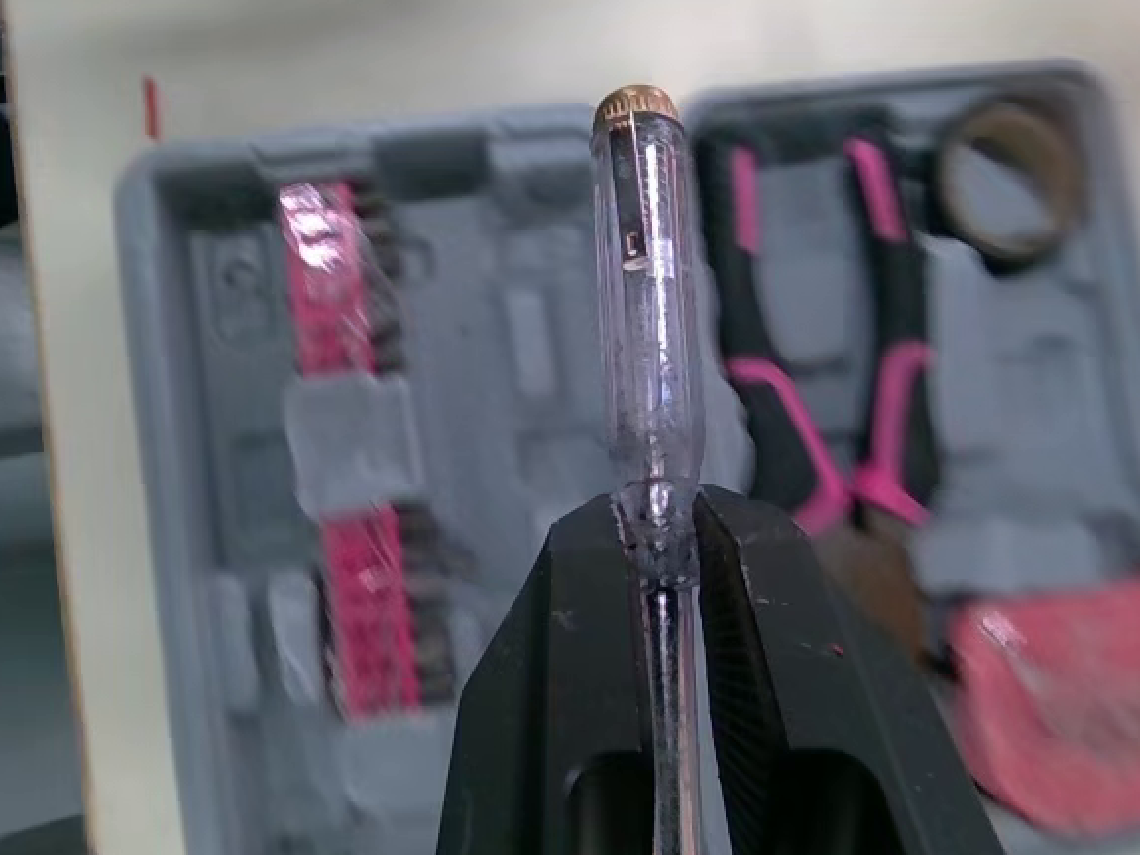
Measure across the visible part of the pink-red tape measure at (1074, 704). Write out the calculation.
True size ≈ 5.7 cm
Opposite edges: (1059, 591), (1092, 835)
Apparent size = √((1092 − 1059)² + (835 − 591)²) = 246 px
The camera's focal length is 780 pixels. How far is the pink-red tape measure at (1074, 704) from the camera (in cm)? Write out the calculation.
Distance from the camera = focal length × true size ÷ apparent size = 780 × 5.7 ÷ 246 = 18.1 cm
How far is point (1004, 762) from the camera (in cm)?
18.2
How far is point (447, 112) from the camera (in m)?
0.201
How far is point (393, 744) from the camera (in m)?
0.173
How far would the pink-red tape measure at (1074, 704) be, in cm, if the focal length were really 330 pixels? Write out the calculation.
Distance from the camera = focal length × true size ÷ apparent size = 330 × 5.7 ÷ 246 = 7.6 cm
